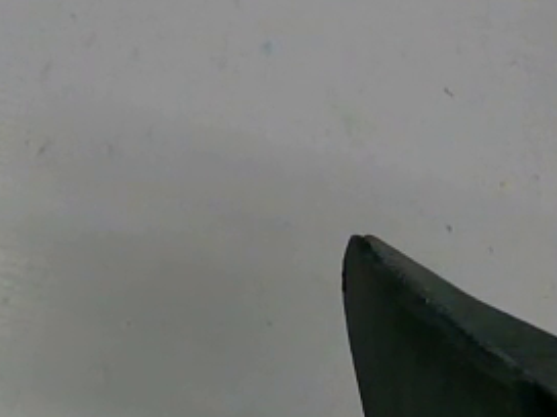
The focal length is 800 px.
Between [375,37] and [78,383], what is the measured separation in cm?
23.7

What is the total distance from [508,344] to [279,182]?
0.298m

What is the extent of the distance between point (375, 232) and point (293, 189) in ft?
0.152

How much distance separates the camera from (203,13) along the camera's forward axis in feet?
1.321

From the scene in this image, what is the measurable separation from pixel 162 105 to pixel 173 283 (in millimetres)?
86

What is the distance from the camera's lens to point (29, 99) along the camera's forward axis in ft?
1.176

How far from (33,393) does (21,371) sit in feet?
0.035

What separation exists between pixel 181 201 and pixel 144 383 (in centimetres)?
8.4

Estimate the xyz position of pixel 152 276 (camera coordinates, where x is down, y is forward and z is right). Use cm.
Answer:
(3.1, 36.0, -5.7)

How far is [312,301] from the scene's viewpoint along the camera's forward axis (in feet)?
1.267

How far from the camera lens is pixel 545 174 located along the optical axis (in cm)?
45.4

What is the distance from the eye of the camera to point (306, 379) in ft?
1.233

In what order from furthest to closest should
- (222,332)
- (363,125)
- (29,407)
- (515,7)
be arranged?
(515,7) > (363,125) > (222,332) > (29,407)

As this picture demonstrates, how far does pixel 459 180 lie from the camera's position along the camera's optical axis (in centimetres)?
43.3

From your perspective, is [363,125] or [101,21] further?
[363,125]

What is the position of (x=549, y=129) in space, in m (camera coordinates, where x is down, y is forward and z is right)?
(-0.044, 0.463, 0.146)

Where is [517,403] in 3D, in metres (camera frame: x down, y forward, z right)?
(0.019, 0.085, 0.023)

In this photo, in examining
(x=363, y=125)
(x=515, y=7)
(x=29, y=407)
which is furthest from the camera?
(x=515, y=7)

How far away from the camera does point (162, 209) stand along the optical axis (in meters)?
0.369

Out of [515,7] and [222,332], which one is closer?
[222,332]

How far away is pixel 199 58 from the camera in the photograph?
1.298 ft

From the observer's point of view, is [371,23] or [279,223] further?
[371,23]

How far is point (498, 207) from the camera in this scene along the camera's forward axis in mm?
438
